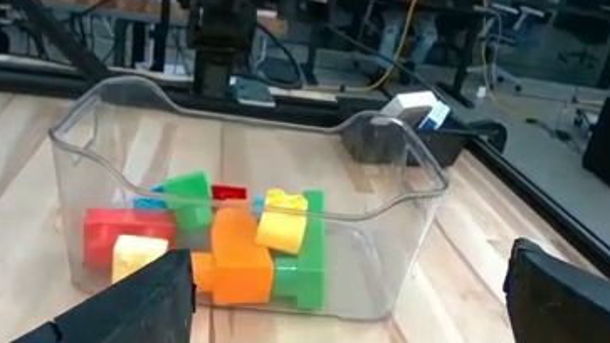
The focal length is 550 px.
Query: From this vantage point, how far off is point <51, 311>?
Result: 0.34 metres
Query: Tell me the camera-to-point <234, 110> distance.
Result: 0.74 metres
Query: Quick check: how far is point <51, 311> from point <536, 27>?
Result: 5.22 metres
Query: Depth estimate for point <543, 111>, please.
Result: 4.60 metres
